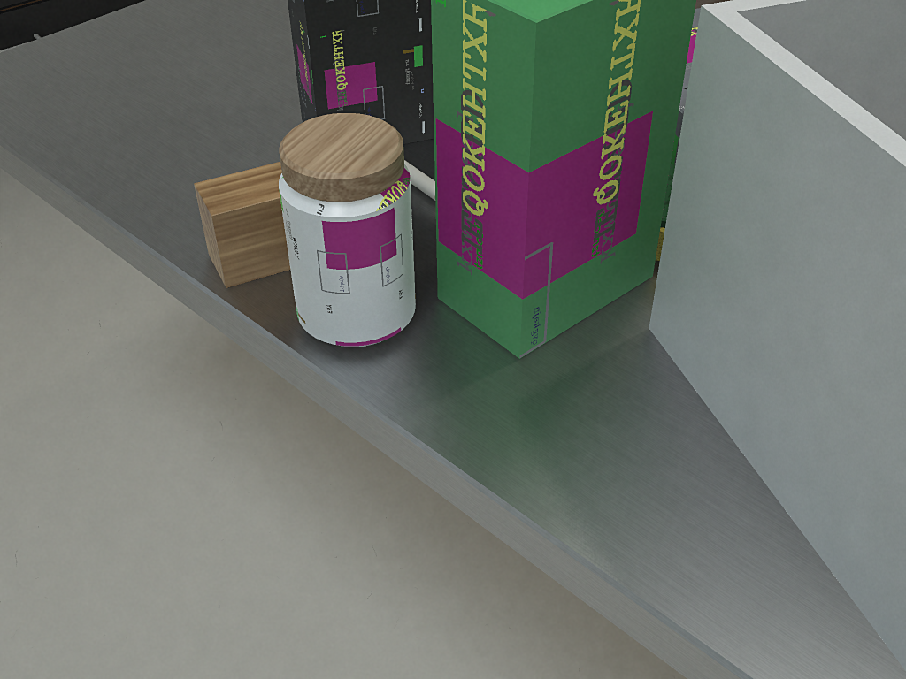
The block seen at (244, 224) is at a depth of 52 centimetres.
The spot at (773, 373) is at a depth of 41 centimetres.
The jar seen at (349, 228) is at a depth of 45 centimetres.
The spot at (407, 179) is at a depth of 47 centimetres.
